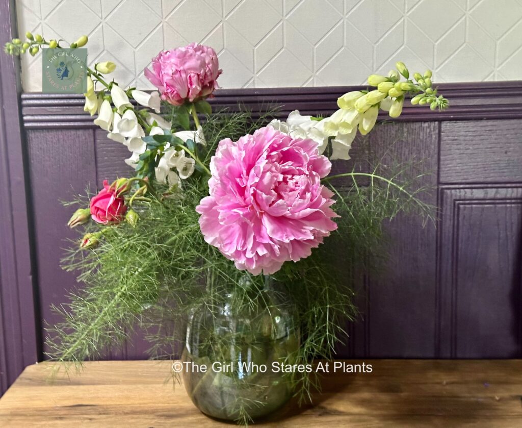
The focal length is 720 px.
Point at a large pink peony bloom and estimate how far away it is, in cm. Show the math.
Position in the image: (266, 200)
Edge pixels: (246, 270), (286, 134)
Span in pixels = √((286 − 246)² + (270 − 134)²) = 142 px
Actual span ≈ 14.2 cm
Depth = focal length × actual span ÷ span in pixels = 720 × 14.2 ÷ 142 = 72.0 cm
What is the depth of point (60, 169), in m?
1.077
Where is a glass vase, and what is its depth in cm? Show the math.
Position in the image: (241, 355)
Edge pixels: (213, 417), (273, 283)
Span in pixels = √((273 − 213)² + (417 − 283)²) = 147 px
Actual span ≈ 17.3 cm
Depth = focal length × actual span ÷ span in pixels = 720 × 17.3 ÷ 147 = 84.7 cm
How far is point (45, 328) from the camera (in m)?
1.113
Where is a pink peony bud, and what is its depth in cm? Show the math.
Position in the image: (185, 73)
Edge pixels: (150, 81), (218, 66)
Span in pixels = √((218 − 150)² + (81 − 66)²) = 70 px
Actual span ≈ 8.1 cm
Depth = focal length × actual span ÷ span in pixels = 720 × 8.1 ÷ 70 = 83.3 cm
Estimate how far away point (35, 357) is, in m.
1.116
